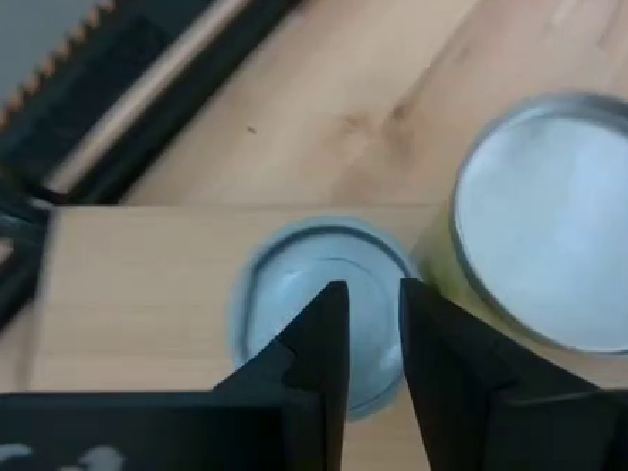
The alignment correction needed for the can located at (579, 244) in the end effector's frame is 5.0 centimeters to the right and 1.2 centimeters up.
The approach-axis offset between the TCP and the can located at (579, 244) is 0.6 centimeters.
